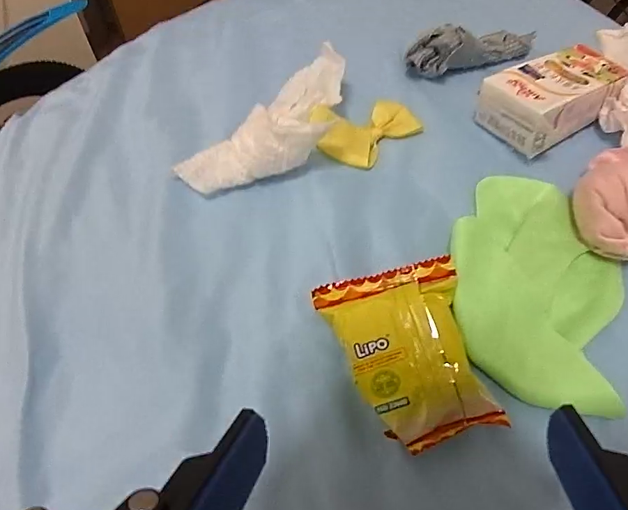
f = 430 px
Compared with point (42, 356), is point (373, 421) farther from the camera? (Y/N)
N

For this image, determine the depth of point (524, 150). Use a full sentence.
From the lens, point (524, 150) is about 23.6 cm away.

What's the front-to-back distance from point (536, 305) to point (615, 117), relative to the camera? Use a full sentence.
Point (615, 117) is more remote from the camera than point (536, 305) by 4.5 cm.

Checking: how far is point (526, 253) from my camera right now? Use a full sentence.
The z-distance from the camera to point (526, 253) is 20.0 cm.

